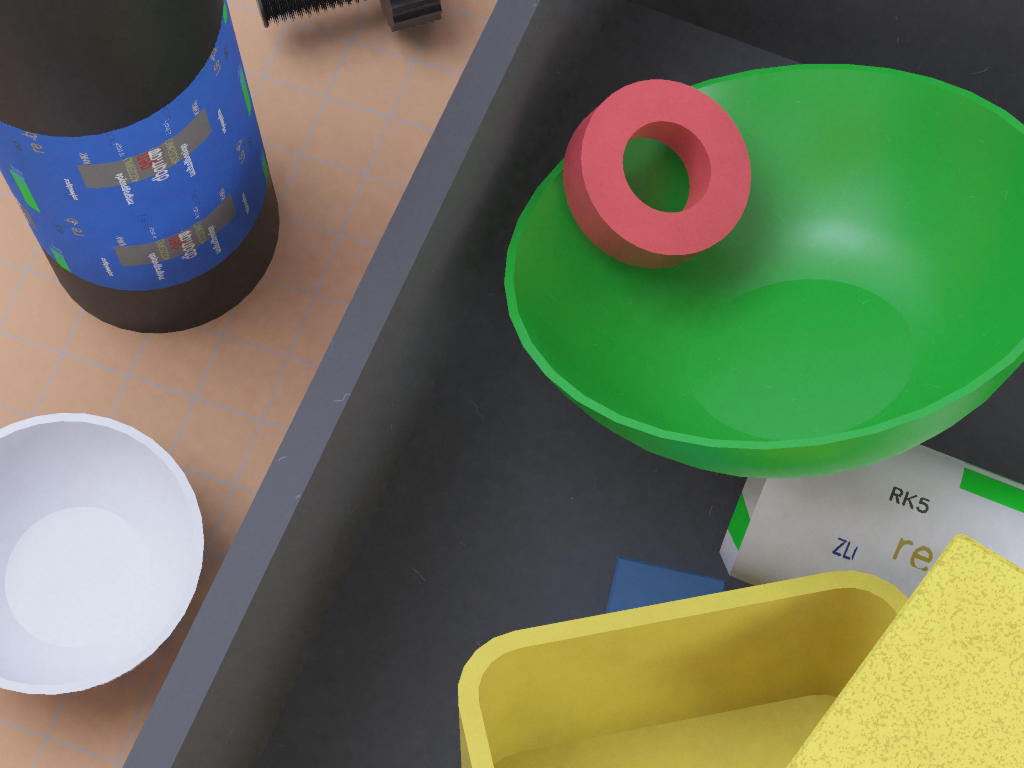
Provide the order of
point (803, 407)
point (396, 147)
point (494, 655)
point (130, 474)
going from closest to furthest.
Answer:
1. point (494, 655)
2. point (803, 407)
3. point (130, 474)
4. point (396, 147)

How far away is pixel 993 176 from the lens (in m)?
0.672

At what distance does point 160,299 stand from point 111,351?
0.127 feet

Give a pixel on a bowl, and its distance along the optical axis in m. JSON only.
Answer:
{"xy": [803, 283], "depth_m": 0.705}

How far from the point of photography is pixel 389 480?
72.4 centimetres

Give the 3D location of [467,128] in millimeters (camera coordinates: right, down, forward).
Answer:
(-14, -81, 643)

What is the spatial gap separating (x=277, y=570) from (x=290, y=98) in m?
0.243

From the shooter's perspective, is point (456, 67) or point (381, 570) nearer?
point (381, 570)

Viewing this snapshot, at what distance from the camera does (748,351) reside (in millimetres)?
687

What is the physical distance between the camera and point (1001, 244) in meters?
0.666

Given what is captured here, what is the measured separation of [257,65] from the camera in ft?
2.586

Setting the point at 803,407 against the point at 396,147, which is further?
the point at 396,147

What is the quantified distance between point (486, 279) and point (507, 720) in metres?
0.182

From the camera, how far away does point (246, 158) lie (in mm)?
684

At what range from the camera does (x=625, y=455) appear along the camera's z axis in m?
0.728

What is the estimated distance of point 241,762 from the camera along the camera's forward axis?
0.662 meters

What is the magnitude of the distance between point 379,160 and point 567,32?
0.094m

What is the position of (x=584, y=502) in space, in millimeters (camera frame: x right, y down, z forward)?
(26, 42, 721)
